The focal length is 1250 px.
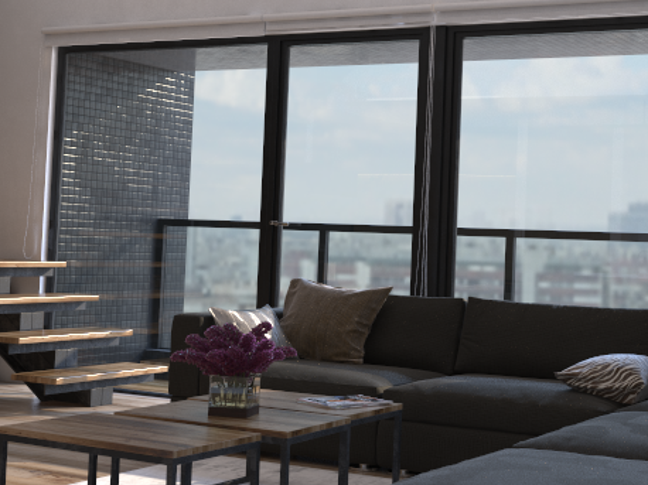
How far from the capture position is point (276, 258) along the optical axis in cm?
690

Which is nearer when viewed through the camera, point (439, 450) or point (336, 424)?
point (336, 424)

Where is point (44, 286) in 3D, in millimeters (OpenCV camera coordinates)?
(-1679, 259, 7746)

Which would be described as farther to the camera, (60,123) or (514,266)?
(60,123)

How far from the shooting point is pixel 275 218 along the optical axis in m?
6.92

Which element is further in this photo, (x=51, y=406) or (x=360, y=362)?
(x=51, y=406)

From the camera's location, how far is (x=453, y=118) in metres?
6.36

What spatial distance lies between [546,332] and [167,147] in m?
2.80

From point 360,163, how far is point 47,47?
2286 mm

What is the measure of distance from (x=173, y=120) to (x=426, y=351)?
2377 millimetres

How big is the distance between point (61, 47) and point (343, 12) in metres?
2.05

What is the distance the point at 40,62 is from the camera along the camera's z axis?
7.75 metres

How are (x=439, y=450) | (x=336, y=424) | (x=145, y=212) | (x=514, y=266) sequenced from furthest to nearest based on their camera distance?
(x=145, y=212) > (x=514, y=266) > (x=439, y=450) > (x=336, y=424)

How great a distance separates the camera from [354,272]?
6.67m

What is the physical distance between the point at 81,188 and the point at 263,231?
136 cm

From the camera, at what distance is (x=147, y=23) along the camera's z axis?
7.26 metres

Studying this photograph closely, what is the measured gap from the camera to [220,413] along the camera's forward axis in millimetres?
4092

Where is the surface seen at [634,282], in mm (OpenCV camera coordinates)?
(1469, 189, 5871)

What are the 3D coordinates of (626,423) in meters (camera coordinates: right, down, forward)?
(0.96, 0.58, 3.99)

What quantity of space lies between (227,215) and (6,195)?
161cm

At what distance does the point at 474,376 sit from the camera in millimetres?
5303

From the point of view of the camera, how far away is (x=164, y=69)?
24.1 feet

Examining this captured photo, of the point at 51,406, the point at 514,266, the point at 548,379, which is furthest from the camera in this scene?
the point at 51,406
